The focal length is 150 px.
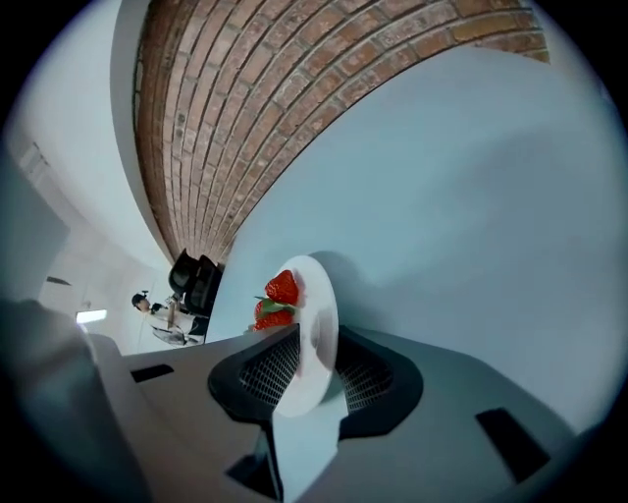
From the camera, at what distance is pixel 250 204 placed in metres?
0.683

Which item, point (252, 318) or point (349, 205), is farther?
point (252, 318)

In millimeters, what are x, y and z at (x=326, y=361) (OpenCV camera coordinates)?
(7, 80, 95)

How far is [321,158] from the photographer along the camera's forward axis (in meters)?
0.278

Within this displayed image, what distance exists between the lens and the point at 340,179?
0.189 metres

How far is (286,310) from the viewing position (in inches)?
5.27

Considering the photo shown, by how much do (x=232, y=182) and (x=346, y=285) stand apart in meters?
0.678

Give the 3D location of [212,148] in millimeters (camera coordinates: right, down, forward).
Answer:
(-382, -380, 417)

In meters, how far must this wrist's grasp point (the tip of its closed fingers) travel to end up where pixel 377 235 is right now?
0.087

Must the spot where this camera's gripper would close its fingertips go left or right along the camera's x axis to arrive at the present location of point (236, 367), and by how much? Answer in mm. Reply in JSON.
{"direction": "left", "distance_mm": 28}

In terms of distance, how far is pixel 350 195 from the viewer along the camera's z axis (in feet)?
0.520

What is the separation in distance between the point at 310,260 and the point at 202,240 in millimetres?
1386

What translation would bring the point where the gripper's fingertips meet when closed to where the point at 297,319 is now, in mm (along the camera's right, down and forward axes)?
(-10, 9, 23)

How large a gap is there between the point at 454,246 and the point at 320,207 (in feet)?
0.531

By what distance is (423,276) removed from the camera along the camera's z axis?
0.076m

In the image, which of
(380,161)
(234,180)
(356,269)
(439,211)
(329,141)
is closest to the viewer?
(439,211)

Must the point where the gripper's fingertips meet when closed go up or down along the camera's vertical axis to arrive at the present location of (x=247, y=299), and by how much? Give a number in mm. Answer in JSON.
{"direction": "down", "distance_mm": 42}

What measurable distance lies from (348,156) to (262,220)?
0.323 m

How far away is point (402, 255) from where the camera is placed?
91 mm

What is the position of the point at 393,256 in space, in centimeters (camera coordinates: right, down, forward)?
(5.4, 0.3, 9.6)

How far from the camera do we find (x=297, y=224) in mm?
233

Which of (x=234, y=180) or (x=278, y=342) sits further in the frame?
(x=234, y=180)

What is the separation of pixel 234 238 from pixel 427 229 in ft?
3.759

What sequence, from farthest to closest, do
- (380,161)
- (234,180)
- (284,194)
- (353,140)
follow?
(234,180) > (284,194) > (353,140) > (380,161)

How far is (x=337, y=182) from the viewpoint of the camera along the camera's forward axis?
193mm

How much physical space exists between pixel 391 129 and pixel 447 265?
18.4 cm

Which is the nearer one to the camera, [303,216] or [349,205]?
[349,205]
